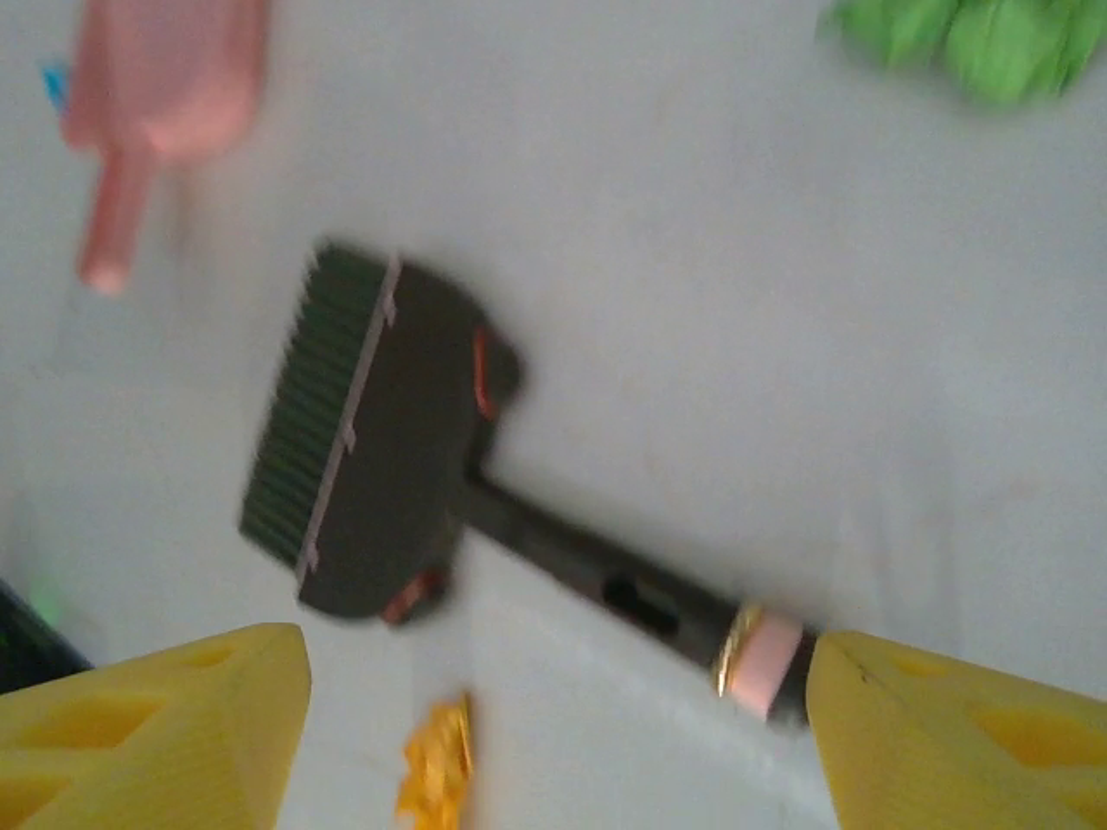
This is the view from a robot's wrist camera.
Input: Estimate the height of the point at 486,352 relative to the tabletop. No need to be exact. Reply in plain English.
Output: It's 16 mm up.
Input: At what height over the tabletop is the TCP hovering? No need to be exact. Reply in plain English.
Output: The drop is 140 mm.
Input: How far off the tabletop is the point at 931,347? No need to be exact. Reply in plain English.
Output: It's 0 mm up.
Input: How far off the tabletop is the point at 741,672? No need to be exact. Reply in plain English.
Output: It's 29 mm up.
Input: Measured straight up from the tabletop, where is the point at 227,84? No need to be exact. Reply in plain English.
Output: It's 17 mm up.
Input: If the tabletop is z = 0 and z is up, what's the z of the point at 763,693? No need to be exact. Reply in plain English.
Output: Its height is 29 mm.
